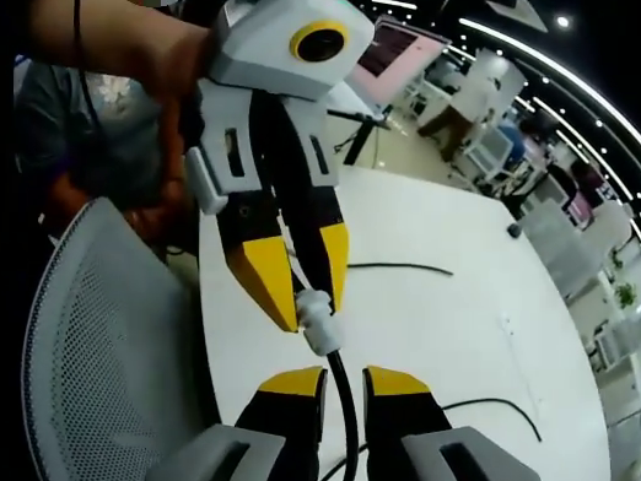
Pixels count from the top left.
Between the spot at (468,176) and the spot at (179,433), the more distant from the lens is the spot at (468,176).
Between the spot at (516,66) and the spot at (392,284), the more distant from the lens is the spot at (516,66).
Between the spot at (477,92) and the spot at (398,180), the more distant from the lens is the spot at (477,92).
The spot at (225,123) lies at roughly 4.3 inches from the camera.
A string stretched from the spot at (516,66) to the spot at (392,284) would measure 239.6 inches.
